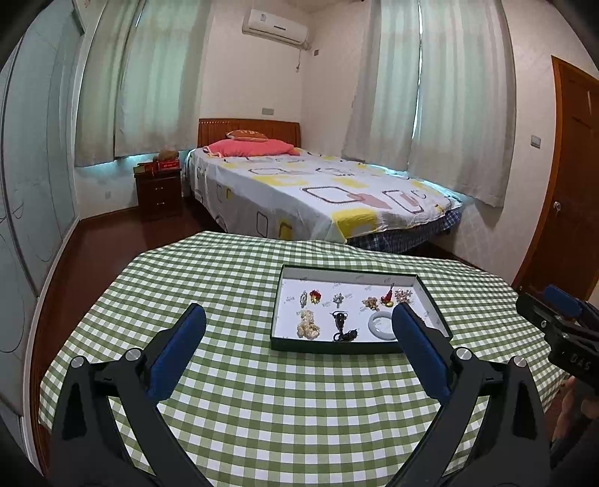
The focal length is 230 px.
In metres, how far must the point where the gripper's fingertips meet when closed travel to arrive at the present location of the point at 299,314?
0.310

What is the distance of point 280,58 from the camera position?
2278 mm

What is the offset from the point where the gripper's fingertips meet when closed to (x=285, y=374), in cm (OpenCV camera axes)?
(-2.0, 16.4, 17.3)

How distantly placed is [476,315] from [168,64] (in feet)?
9.296

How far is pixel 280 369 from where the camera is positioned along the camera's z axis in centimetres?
31.0

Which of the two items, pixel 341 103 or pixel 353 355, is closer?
pixel 353 355

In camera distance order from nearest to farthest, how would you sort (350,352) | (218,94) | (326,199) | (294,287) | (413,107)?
(350,352)
(294,287)
(326,199)
(413,107)
(218,94)

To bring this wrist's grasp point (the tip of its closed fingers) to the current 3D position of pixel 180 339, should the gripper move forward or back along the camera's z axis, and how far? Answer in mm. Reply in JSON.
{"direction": "back", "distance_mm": 48}

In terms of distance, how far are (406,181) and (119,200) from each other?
273.8 cm

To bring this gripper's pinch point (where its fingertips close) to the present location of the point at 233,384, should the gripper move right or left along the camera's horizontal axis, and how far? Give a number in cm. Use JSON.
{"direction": "left", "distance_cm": 9.4}

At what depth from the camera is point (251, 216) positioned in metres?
1.111

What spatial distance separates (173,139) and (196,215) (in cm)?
85.3

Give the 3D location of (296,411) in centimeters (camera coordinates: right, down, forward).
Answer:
(-0.4, 22.7, 24.8)

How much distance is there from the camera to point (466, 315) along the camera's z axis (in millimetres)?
429

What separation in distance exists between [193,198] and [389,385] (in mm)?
2529

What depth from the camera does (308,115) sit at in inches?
107.50

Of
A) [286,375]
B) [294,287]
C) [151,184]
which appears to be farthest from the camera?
[151,184]

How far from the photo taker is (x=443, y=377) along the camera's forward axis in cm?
6.1

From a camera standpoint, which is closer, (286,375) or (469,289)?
(286,375)

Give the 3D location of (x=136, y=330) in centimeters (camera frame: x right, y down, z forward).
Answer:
(-29.6, 16.2, 31.8)

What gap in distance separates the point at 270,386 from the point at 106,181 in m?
2.507

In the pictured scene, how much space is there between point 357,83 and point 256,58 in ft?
4.125

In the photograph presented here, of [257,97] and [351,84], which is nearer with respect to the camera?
[351,84]

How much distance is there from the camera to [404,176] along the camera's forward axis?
187.0cm

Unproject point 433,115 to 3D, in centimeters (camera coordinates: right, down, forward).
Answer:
(109.6, -102.9, 145.2)

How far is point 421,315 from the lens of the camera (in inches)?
17.05

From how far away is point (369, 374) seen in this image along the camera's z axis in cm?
30.9
